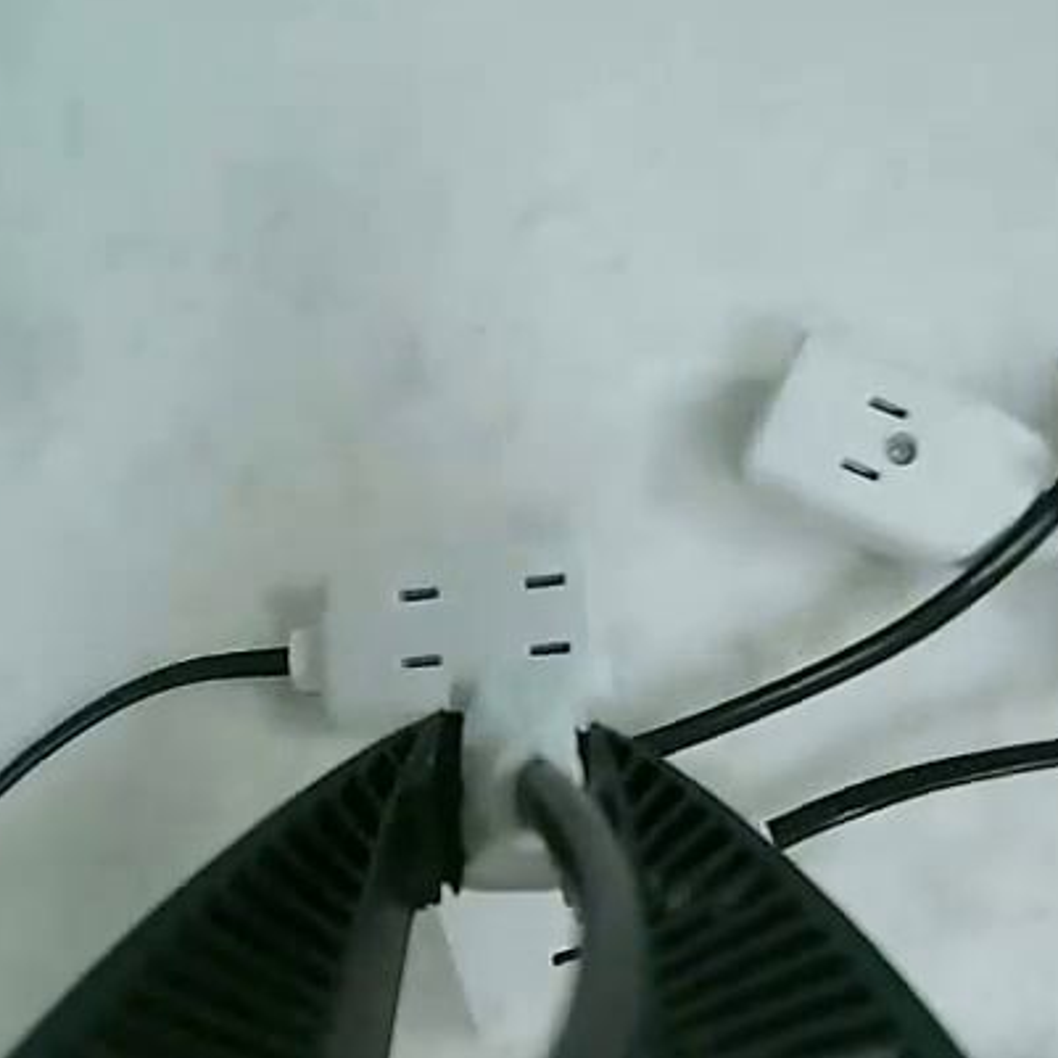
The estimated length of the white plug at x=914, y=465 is 0.044 m.
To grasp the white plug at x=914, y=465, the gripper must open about 0.029 m.
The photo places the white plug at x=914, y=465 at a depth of 0.201 m.
